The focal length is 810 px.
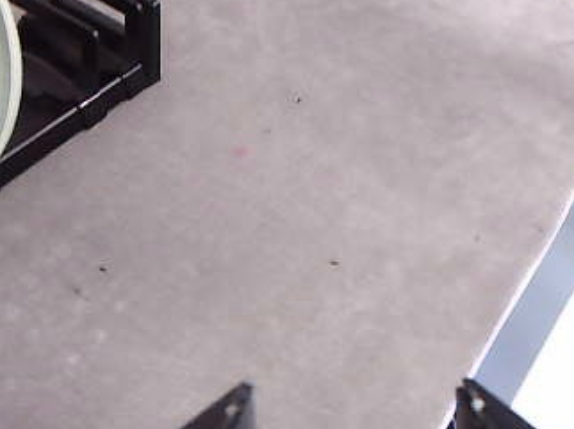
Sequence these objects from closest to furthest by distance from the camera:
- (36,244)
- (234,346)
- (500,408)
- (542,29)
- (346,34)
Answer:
(500,408) < (234,346) < (36,244) < (346,34) < (542,29)

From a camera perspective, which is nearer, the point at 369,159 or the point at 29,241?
the point at 29,241

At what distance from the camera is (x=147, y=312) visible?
0.551 m

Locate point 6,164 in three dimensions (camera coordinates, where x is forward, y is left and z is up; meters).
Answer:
(0.608, 0.201, 0.036)

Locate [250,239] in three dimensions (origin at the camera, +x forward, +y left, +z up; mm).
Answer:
(605, 27, -19)

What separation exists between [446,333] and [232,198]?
19.4cm

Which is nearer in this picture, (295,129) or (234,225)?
(234,225)

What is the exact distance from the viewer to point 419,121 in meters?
0.723

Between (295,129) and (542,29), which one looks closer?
(295,129)

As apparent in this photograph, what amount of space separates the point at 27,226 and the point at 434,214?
0.306 meters

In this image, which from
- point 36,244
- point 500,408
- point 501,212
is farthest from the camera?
point 501,212

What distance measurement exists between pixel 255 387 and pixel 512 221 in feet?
0.870

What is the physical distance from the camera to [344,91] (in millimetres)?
739

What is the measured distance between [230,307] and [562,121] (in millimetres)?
384

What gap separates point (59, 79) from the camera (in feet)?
2.196

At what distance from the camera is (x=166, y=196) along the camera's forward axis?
625 millimetres

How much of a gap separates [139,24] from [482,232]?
1.053ft

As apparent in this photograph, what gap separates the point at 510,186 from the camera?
680 millimetres

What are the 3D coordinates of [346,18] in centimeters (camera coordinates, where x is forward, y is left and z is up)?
(81.7, -6.0, 19.6)

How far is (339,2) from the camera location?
83.5cm

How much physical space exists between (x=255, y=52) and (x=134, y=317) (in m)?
0.315

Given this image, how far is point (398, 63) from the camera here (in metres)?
0.777

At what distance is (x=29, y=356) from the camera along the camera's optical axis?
51.9 centimetres
